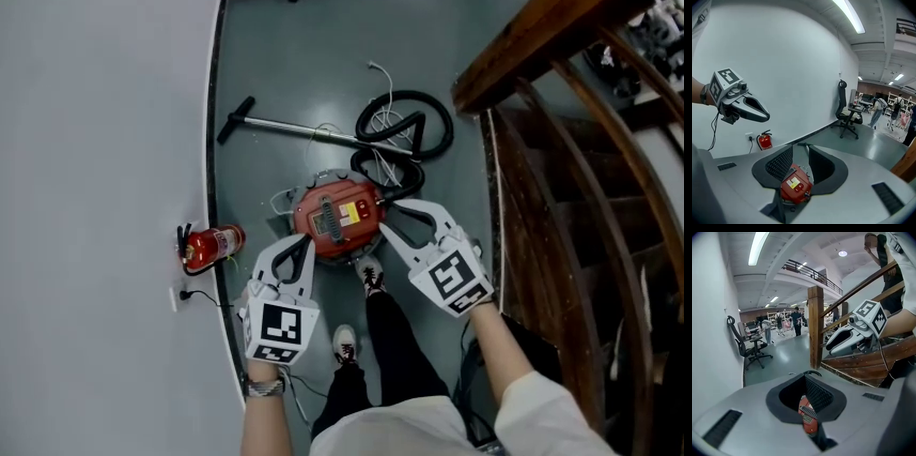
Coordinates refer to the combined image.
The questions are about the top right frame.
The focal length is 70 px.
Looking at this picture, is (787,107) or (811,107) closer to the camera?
(787,107)

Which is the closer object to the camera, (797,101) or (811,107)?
(797,101)

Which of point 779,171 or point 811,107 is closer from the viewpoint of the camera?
point 779,171

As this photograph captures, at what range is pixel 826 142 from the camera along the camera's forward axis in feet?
3.806

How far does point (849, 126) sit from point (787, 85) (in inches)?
65.01

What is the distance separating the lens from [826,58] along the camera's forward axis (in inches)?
35.94

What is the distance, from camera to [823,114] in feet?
4.334

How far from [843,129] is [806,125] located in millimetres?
1092

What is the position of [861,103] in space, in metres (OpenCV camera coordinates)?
(3.954, -0.591, 3.807)

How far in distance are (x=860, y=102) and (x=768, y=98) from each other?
5372 millimetres

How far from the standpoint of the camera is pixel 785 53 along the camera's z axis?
570 mm

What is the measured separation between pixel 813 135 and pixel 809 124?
0.325 m

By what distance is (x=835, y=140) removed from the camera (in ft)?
3.986

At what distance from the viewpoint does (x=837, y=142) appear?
3.744 ft

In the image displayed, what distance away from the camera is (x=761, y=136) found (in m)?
0.614

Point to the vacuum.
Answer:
(795,188)

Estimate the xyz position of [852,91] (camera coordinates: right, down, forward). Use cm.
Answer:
(167.6, -70.8, 195.1)

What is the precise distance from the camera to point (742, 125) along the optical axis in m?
0.523
